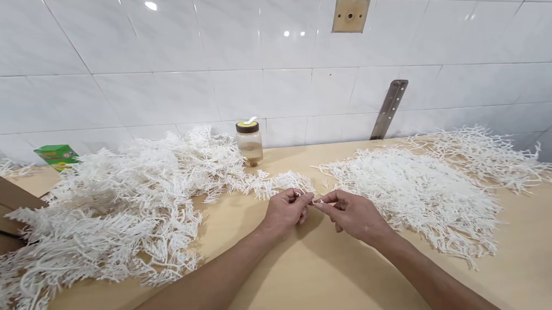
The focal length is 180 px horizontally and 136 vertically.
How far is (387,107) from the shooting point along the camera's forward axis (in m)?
0.641

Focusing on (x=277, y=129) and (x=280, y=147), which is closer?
(x=277, y=129)

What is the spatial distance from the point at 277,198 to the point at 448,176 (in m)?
0.486

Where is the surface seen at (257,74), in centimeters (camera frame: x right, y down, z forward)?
(-5.3, -31.1, 48.6)

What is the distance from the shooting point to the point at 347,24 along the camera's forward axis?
0.422m

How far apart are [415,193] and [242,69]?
613mm

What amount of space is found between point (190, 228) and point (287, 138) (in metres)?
0.465

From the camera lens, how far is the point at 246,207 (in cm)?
43.0

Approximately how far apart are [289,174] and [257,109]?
1.032ft

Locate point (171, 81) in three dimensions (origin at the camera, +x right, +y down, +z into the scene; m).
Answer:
(-0.292, -0.272, 0.464)

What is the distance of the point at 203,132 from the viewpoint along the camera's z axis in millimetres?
570

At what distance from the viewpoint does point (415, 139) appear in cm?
72.2

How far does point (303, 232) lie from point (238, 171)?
246mm

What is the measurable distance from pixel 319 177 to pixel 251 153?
0.224 meters

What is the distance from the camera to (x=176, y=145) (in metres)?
0.435

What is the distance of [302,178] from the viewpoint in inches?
19.22

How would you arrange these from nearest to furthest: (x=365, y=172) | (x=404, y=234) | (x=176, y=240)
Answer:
(x=176, y=240) → (x=404, y=234) → (x=365, y=172)

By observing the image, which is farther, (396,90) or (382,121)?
(382,121)

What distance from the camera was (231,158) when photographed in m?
0.493

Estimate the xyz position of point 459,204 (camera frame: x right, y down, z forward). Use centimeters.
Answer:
(40.3, 14.3, 41.1)

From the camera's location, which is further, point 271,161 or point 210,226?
point 271,161

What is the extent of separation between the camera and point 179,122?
56.9 cm

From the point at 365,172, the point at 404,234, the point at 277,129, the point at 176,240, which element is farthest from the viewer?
the point at 277,129
